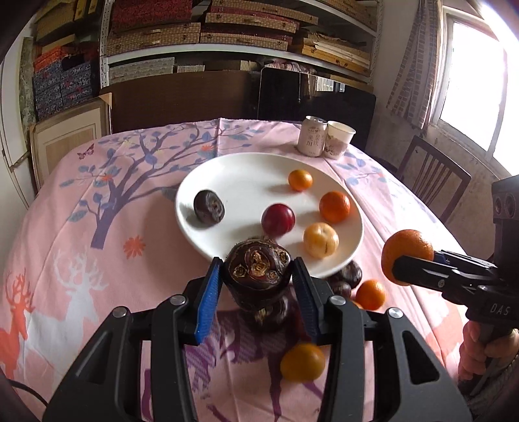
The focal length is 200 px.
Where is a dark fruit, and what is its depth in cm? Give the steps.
Pixel: (210, 210)
Endpoints: (200, 191), (216, 223)
Apparent span = sqrt((216 - 200)**2 + (223 - 191)**2) = 36 px
Actual span ~ 4.3 cm
Distance from the camera = focal length * actual span / apparent span = 200 * 4.3 / 36 = 23.9 cm
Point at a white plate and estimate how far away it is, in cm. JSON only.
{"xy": [249, 182], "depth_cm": 33.1}
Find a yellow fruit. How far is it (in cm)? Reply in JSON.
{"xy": [303, 364], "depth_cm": 12.0}
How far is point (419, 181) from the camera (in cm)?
69.9
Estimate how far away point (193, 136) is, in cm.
45.8
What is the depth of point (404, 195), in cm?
36.9
